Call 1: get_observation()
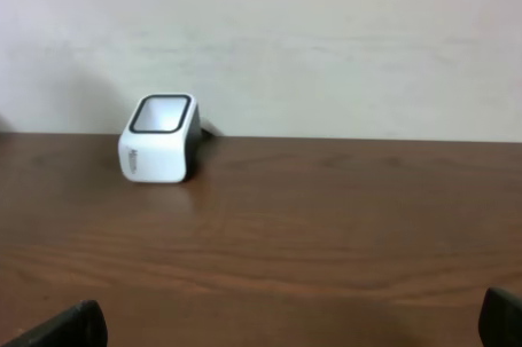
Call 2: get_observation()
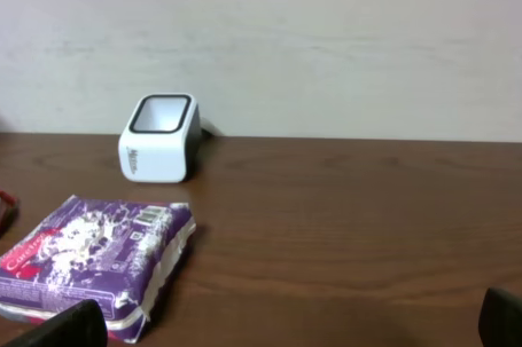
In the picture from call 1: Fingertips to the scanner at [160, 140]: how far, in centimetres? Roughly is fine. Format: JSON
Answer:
{"answer_cm": 41}
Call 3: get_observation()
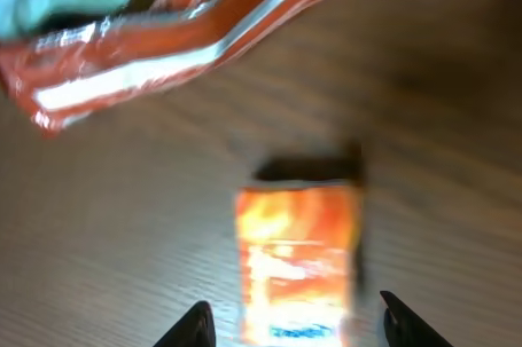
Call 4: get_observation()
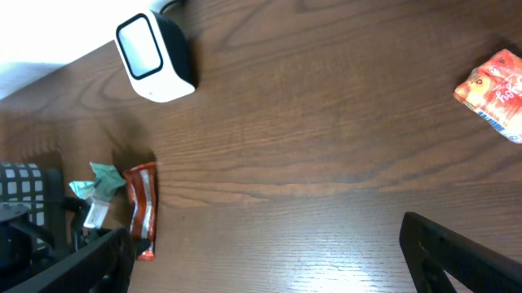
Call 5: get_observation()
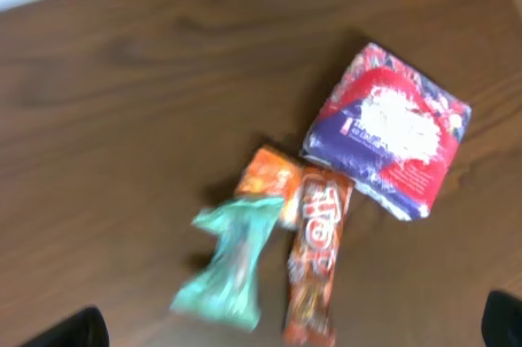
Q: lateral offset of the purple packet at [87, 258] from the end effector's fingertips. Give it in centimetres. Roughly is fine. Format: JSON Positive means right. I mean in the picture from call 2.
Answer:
{"right_cm": -15}
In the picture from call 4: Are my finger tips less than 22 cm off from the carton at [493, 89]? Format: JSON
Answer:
{"answer": false}
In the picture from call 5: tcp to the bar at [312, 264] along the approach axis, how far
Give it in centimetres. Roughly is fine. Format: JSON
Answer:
{"answer_cm": 22}
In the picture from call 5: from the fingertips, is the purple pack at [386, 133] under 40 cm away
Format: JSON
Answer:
{"answer": true}
